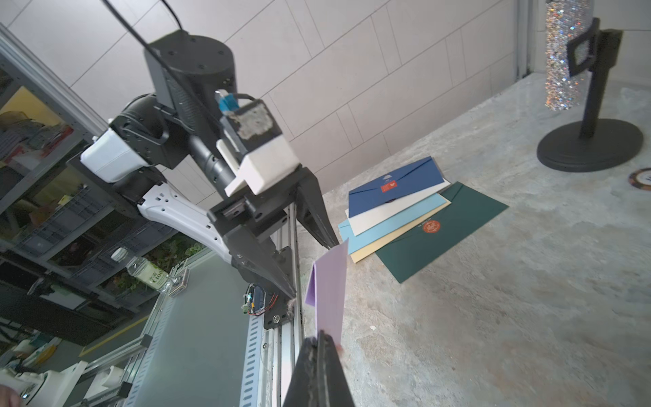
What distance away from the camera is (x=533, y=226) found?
353mm

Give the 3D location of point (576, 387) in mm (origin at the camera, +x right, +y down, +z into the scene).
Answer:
(270, 165, 234)

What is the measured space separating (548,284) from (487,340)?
107 millimetres

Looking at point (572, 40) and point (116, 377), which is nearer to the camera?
point (572, 40)

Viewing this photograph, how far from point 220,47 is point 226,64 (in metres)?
0.025

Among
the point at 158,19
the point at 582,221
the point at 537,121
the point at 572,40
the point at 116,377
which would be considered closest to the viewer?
the point at 572,40

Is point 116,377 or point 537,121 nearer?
point 537,121

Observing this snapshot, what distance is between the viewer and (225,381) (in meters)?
0.456

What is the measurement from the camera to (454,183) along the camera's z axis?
0.486 m

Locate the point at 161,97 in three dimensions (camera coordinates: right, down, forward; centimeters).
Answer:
(-15.2, -10.8, 22.4)

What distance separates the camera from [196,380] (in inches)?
19.53

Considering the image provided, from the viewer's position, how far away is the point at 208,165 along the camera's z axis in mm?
252

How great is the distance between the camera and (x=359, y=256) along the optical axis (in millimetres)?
490

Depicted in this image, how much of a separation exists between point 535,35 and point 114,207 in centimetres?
100.7

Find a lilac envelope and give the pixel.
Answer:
(329, 296)

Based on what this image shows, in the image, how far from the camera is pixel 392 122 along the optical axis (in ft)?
2.272

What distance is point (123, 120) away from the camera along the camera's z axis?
250mm

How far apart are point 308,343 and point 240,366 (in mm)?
471
